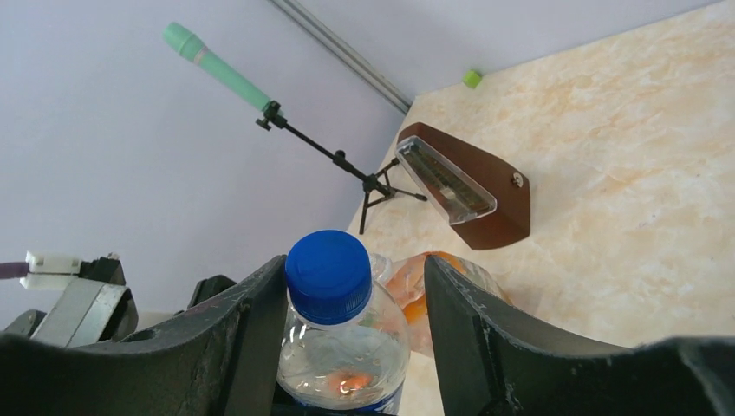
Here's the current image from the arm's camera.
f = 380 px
What width must the gripper clear to close on the blue cap at x=328, y=260, in cm? A rough figure will do.
Side to side, the width of the blue cap at x=328, y=260 is about 3 cm.

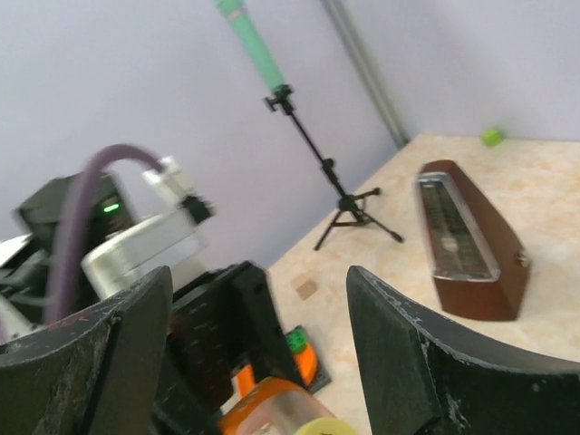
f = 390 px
What width must the gripper clear to close on the metronome at x=479, y=260, in cm? A rough figure will do.
Side to side, the width of the metronome at x=479, y=260 is about 10 cm.

